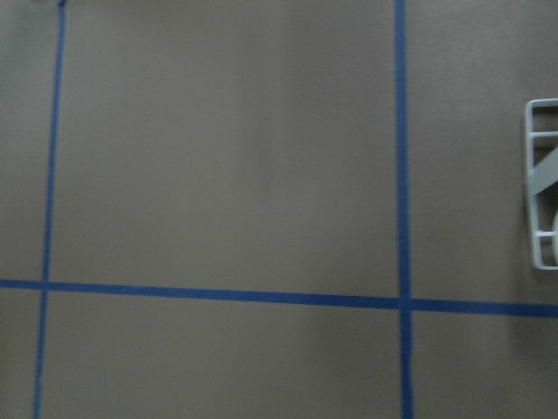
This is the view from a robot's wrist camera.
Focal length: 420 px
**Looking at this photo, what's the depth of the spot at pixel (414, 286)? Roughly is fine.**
348 millimeters

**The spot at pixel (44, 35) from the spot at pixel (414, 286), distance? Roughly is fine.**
522 millimeters

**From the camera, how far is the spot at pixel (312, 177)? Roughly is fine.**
387 millimeters

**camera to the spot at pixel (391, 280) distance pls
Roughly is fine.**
355 millimeters

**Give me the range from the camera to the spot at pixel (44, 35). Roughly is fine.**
521 millimeters

